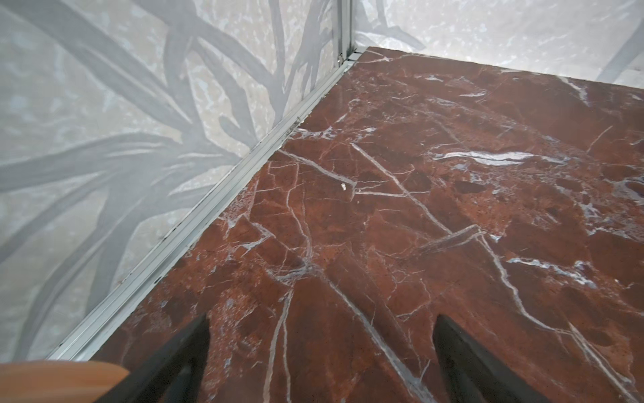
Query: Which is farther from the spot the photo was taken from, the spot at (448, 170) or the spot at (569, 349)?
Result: the spot at (448, 170)
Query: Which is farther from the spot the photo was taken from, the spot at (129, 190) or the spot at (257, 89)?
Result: the spot at (257, 89)
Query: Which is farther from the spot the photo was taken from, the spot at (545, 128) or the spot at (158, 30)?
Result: the spot at (545, 128)
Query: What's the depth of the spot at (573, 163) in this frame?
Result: 22.4 centimetres
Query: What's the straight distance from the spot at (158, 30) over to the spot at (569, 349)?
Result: 39.3 centimetres
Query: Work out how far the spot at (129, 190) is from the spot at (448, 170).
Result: 32.9 centimetres
